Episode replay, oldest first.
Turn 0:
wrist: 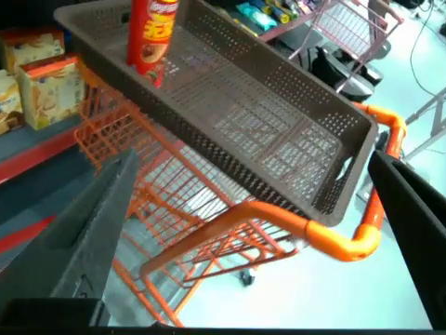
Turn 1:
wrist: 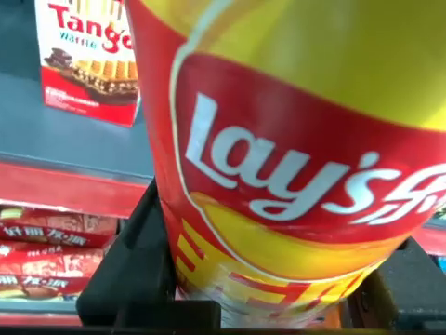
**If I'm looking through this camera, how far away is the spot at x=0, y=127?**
Roughly 11.7 inches.

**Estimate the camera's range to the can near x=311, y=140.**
Around 1.7 inches.

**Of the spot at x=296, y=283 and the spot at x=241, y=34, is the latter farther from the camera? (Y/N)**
N

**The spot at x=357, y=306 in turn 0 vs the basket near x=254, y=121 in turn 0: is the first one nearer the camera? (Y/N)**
N

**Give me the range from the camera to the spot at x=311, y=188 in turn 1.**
Maybe 1.9 inches.

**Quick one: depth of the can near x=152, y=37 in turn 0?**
Approximately 18.8 inches.

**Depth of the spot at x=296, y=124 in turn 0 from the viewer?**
It's 25.3 inches away.

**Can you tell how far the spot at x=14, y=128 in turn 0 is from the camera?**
It's roughly 27.4 inches from the lens.

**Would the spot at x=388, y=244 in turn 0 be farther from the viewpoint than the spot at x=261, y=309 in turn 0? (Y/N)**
Y

